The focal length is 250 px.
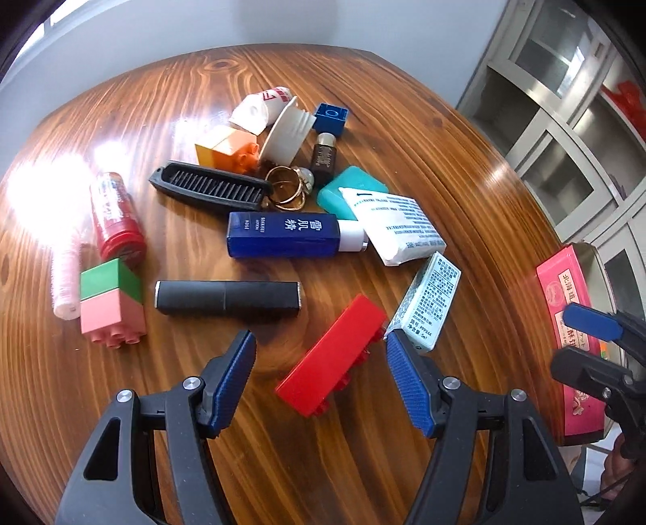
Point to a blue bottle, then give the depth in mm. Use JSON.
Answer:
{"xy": [287, 234], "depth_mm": 144}

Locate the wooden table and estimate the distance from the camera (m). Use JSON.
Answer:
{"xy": [403, 121], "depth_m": 0.288}

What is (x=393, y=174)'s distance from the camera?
0.222 m

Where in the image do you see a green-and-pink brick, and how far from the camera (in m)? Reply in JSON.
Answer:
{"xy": [111, 301], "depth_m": 0.097}

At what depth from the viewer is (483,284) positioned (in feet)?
0.600

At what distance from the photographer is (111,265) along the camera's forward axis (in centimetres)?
10.4

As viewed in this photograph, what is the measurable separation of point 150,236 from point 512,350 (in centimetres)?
30.8

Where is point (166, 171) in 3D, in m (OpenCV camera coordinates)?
(-0.121, -0.078, 0.160)

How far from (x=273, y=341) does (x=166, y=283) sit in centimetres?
7.0

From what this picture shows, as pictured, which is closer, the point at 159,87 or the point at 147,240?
the point at 147,240

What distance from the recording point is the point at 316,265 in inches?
6.42

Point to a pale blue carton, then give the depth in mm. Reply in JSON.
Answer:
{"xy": [428, 303], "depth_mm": 137}

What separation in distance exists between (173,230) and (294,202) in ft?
0.306

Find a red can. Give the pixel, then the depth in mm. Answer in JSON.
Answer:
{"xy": [115, 219], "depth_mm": 122}

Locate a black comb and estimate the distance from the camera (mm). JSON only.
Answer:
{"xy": [210, 188], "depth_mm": 159}

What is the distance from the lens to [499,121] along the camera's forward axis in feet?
3.107

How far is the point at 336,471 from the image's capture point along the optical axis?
107mm

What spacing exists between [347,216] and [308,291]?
6.0 cm

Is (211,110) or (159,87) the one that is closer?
(211,110)

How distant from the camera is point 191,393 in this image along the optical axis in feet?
0.221

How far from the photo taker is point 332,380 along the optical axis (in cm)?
10.3

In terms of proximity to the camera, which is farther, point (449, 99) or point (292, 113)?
point (449, 99)

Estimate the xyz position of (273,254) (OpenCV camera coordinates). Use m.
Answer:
(-0.029, -0.010, 0.153)
